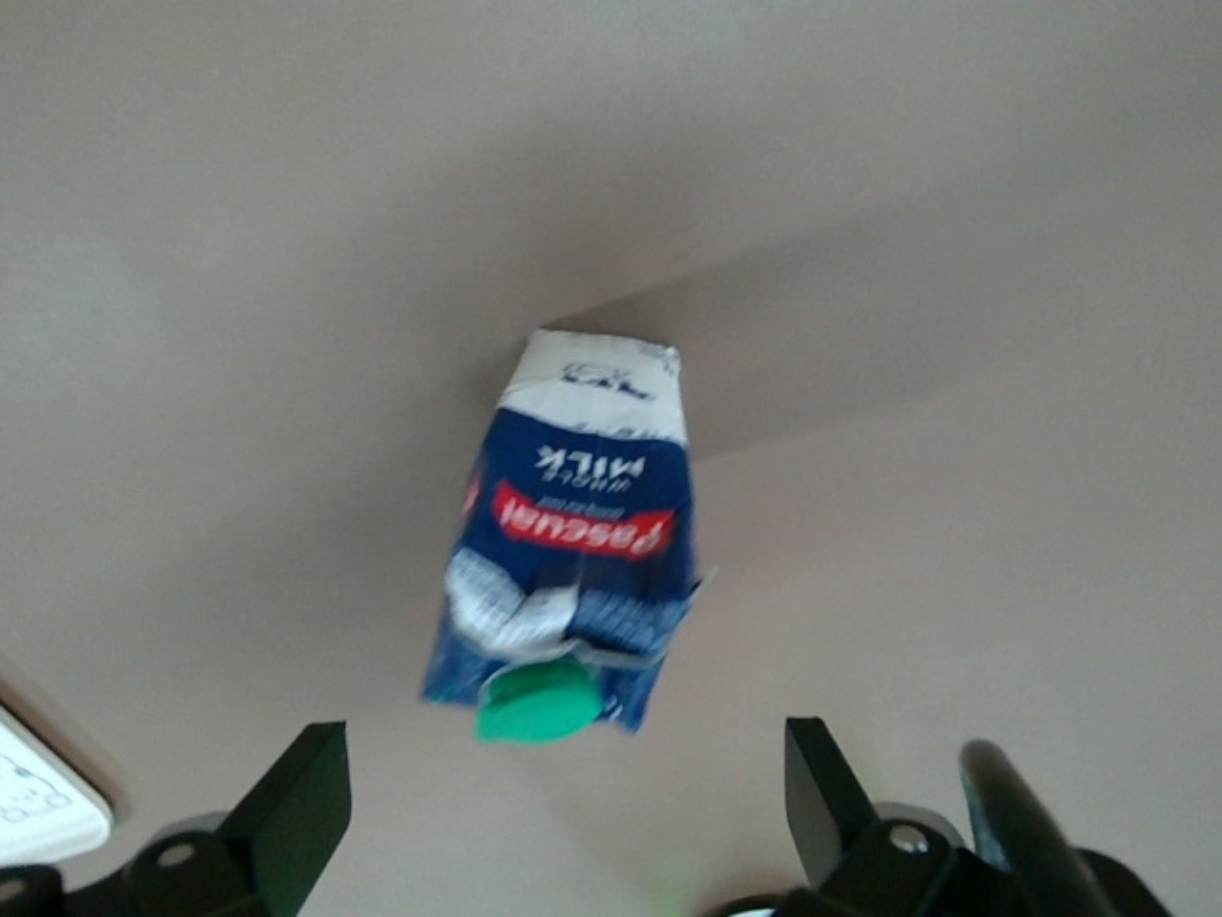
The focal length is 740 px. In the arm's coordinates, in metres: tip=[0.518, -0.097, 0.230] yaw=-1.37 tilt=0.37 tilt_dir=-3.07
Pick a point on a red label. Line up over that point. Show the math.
Red label: pixel (638, 535)
Spot straight below the gripper: (578, 631)
Gap right in the picture ≈ 0.016 m
Gap up in the picture ≈ 0.007 m
Picture right, in the arm's axes = (cos(yaw), sin(yaw)) = (cos(-1.37), sin(-1.37)) = (0.199, -0.980)
Picture up, in the arm's axes = (-sin(yaw), cos(yaw)) = (0.980, 0.199)
Move = gap right × picture right + gap up × picture up = 0.016 × (0.199, -0.980) + 0.007 × (0.980, 0.199) = (0.010, -0.014) m
New position = tip + move = (0.518, -0.097) + (0.010, -0.014) = (0.528, -0.111) m
Length of the move = √(0.010² + (-0.014)²) = 0.017 m
Lined up to begin with (within 0.02 m)? 0.017 < 0.02, so yes
